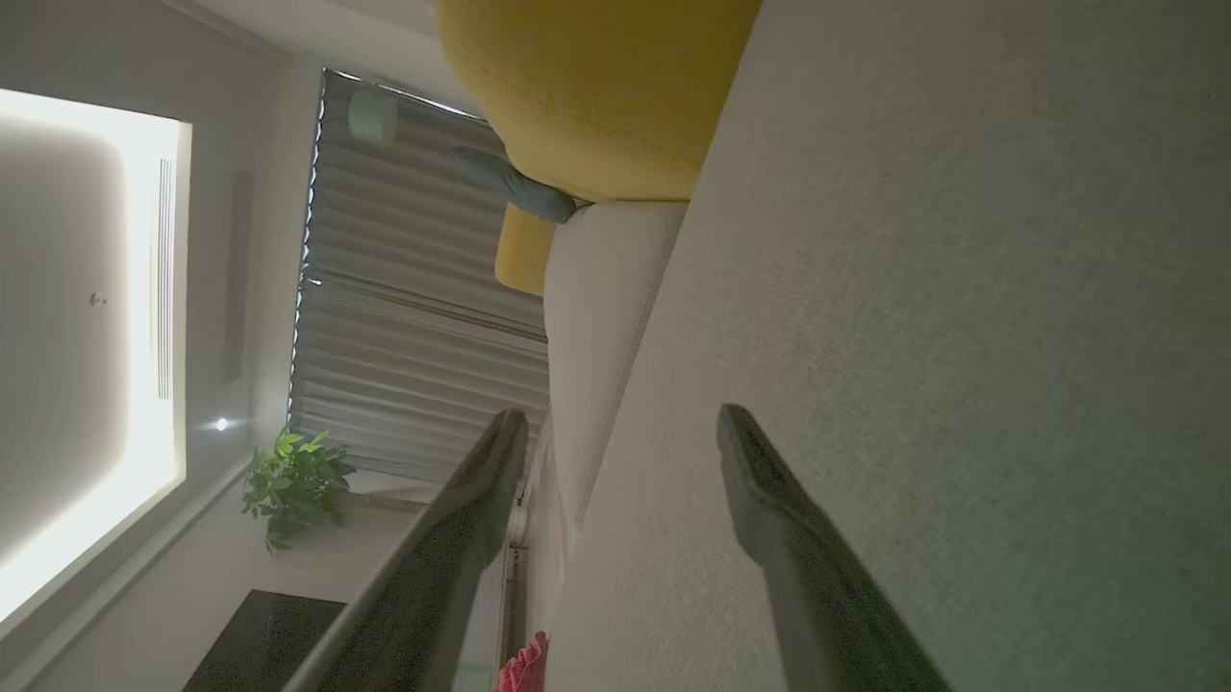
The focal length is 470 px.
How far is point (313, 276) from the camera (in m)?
3.584
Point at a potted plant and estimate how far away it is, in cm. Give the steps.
Location: (293, 485)
Edge pixels: (273, 450), (323, 525)
Span in pixels = sqrt((323 - 273)**2 + (525 - 450)**2) = 90 px
Actual span ~ 62.5 cm
Distance = focal length * actual span / span in pixels = 470 * 62.5 / 90 = 326.4 cm
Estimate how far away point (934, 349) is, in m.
0.149
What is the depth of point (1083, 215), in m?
0.116
